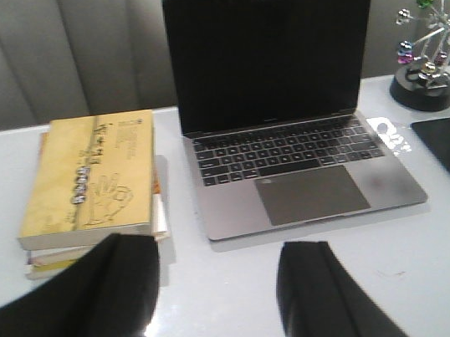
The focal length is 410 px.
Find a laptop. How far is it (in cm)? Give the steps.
Location: (284, 154)
Edges: (179, 118), (359, 84)
Size in pixels = sqrt((359 - 179)^2 + (118 - 84)^2) = 183 px
Actual size ≈ 29.4 cm
Distance = focal length * actual size / size in pixels = 410 * 29.4 / 183 = 65.9 cm
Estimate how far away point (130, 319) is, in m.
0.082
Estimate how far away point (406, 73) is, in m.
0.723
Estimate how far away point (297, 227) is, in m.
0.530
